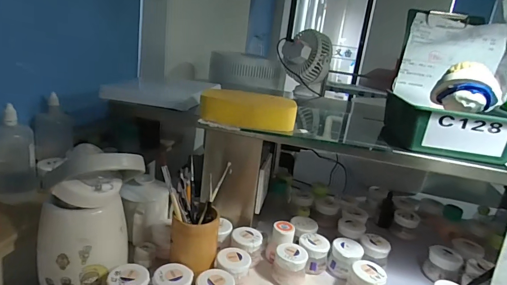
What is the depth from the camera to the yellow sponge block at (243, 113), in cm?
47.4
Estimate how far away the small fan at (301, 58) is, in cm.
83.3
